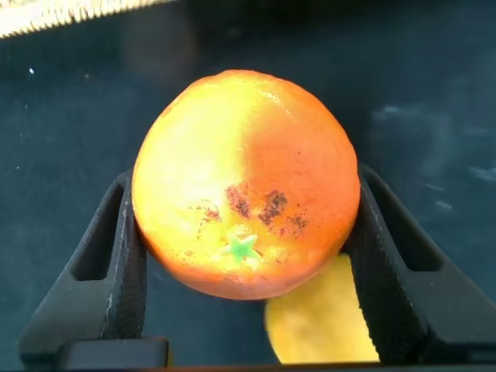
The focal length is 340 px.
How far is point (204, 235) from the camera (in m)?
0.081
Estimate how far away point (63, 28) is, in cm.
14.4
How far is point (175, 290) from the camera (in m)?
0.200
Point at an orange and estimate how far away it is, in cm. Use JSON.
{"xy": [246, 182], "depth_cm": 7.8}
